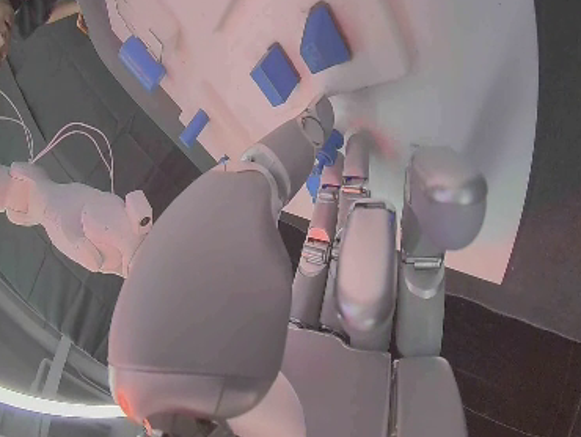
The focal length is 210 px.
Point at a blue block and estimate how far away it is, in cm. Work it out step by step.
Position in the image: (322, 46)
Endpoints: (307, 15), (331, 65)
Size in the image = √((331 - 307)² + (65 - 15)²) = 55 px
Real size ≈ 2.0 cm
Distance = focal length · real size / size in the image = 210 · 2.0 / 55 = 7.6 cm
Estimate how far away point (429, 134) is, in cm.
9.2
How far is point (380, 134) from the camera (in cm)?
11.4
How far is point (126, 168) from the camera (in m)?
0.91
